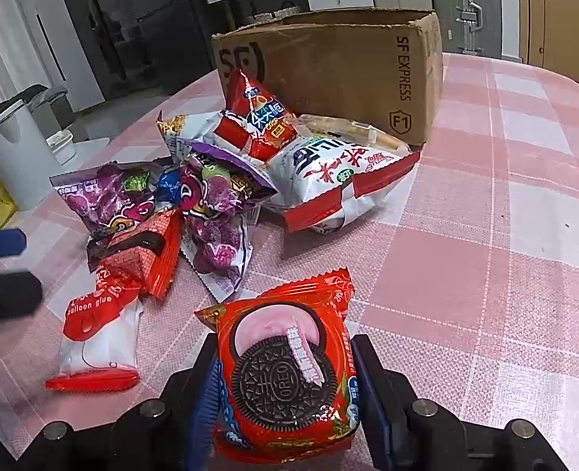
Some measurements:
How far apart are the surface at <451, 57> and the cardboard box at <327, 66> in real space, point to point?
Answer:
Roughly 0.378 meters.
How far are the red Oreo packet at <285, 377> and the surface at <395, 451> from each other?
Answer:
Roughly 0.043 meters.
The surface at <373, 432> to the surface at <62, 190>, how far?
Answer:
Roughly 0.260 meters.
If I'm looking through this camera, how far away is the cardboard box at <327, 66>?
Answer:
Roughly 0.261 meters.
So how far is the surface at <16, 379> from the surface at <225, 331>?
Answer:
Roughly 0.201 meters.
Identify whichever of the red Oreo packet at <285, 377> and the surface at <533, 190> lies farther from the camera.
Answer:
The surface at <533, 190>.
